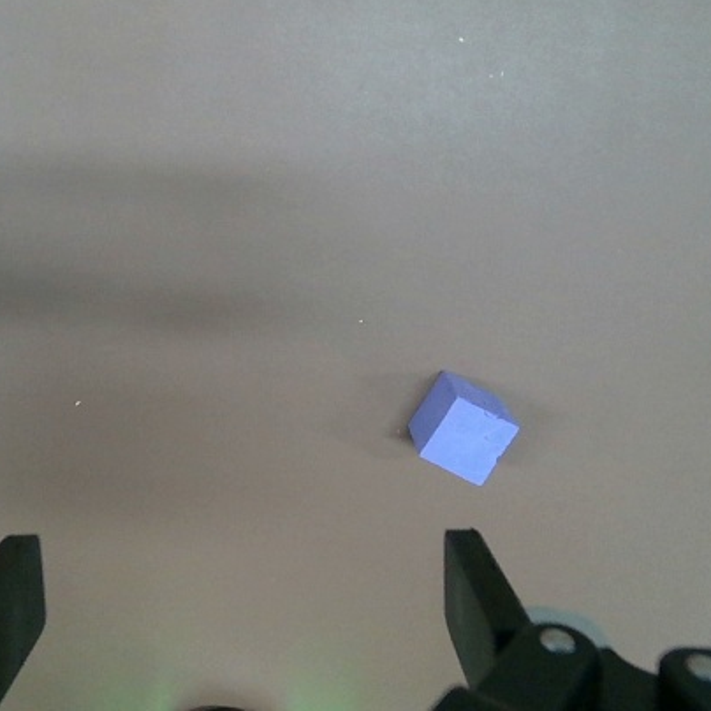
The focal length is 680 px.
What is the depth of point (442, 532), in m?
0.623
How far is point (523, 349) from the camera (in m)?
0.576
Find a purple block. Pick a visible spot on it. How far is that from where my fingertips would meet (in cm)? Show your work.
Where the fingertips would meet: at (246, 539), depth ≈ 16.4 cm
Purple block: at (465, 428), depth ≈ 53.6 cm
Forward = object depth - fingertip depth = 53.6 - 16.4 = 37.2 cm
Right of the fingertips ≈ 14.8 cm
Down from the fingertips ≈ 4.8 cm
Distance = sqrt(forward^2 + right^2 + down^2) = sqrt(37.2^2 + 14.8^2 + 4.8^2) = 40.3 cm
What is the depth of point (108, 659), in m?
0.670
